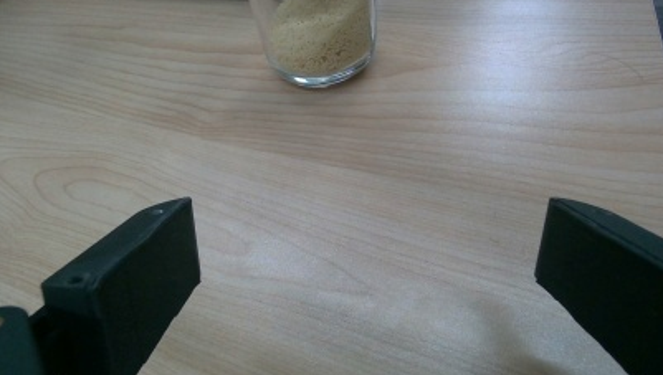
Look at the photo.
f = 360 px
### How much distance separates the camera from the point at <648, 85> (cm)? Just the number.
16.2

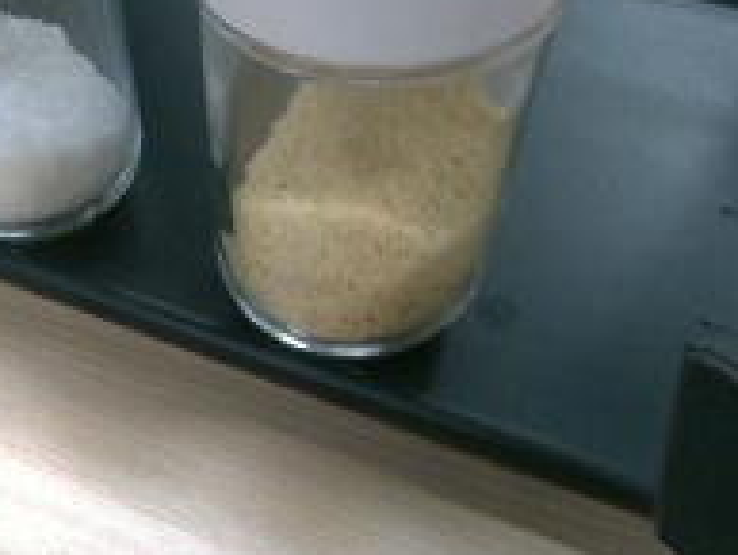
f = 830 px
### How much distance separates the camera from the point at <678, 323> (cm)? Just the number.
20.4

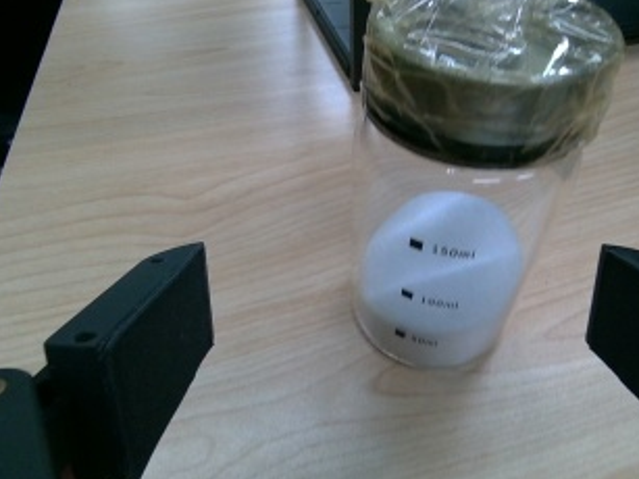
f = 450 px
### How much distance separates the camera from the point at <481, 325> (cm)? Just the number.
13.5

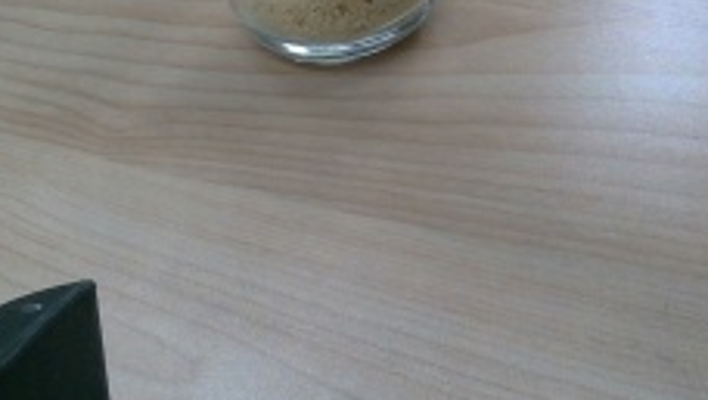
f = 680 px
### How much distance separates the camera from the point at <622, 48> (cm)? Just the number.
18.4

